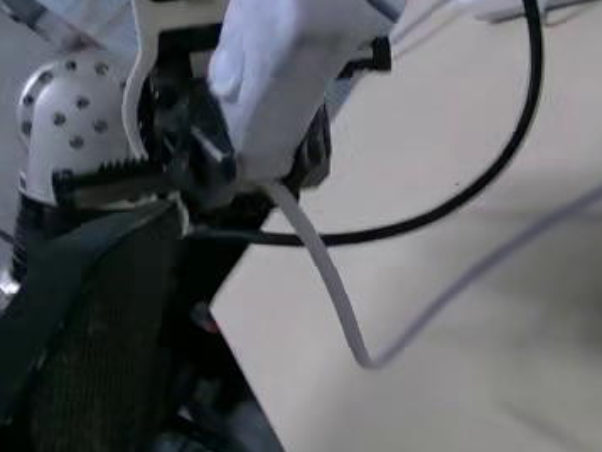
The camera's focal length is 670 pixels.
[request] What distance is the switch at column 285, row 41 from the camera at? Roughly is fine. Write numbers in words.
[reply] ten centimetres
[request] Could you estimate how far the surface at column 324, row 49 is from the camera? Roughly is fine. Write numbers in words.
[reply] eleven centimetres
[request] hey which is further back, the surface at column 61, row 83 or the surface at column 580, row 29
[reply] the surface at column 580, row 29
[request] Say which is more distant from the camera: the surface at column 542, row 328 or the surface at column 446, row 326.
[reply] the surface at column 446, row 326
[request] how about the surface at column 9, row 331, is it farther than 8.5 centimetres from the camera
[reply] no
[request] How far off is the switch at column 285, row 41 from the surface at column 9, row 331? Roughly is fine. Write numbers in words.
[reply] six centimetres
